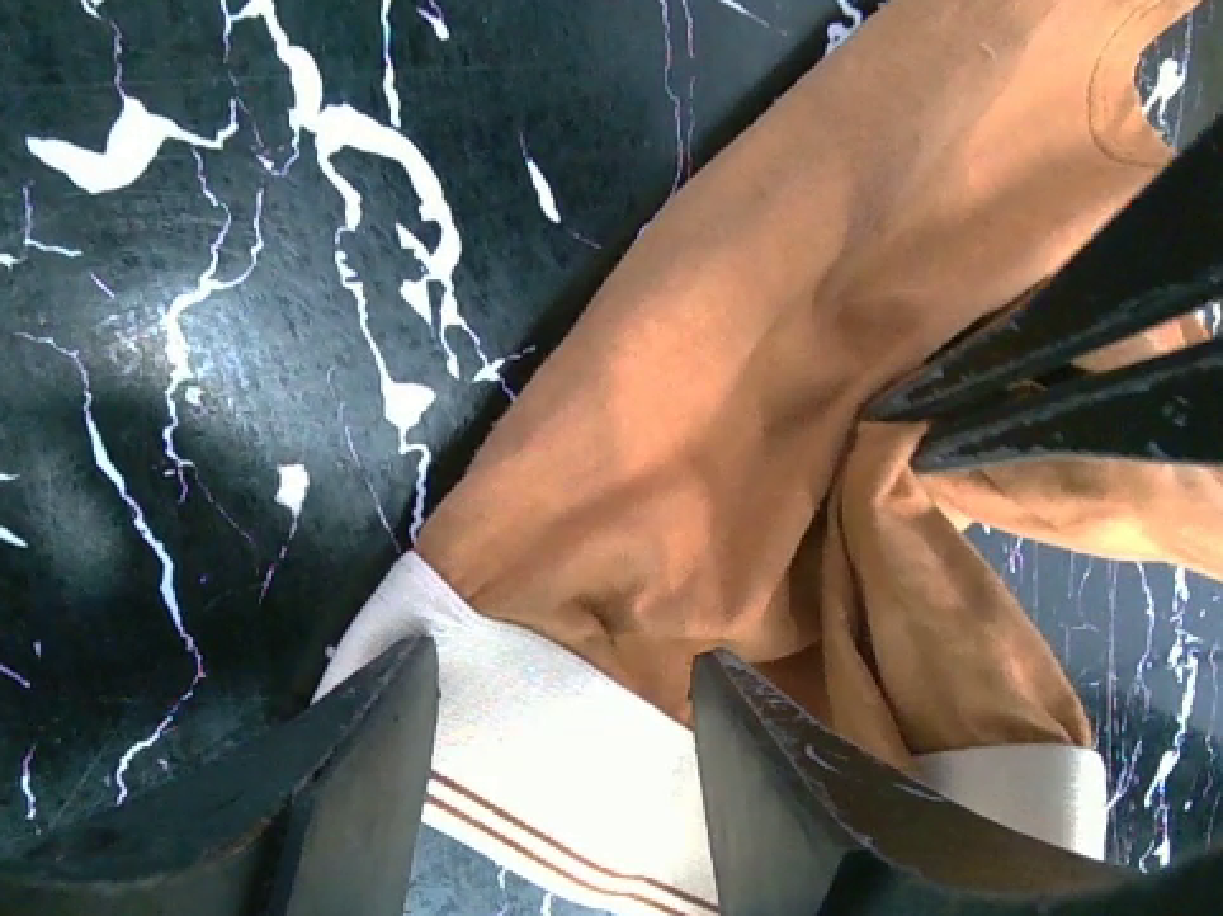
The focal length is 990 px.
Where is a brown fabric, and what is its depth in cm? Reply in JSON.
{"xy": [678, 496], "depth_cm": 16.2}
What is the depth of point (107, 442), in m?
0.13
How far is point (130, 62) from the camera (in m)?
0.12
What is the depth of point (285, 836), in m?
0.08
